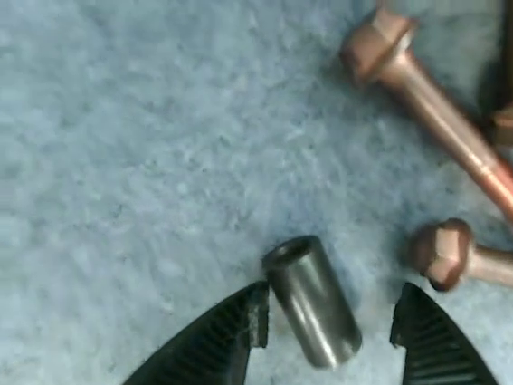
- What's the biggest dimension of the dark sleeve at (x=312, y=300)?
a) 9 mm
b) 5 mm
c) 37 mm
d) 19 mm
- c
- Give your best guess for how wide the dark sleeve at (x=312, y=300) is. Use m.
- 0.017 m
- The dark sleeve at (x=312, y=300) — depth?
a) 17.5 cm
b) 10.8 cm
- b
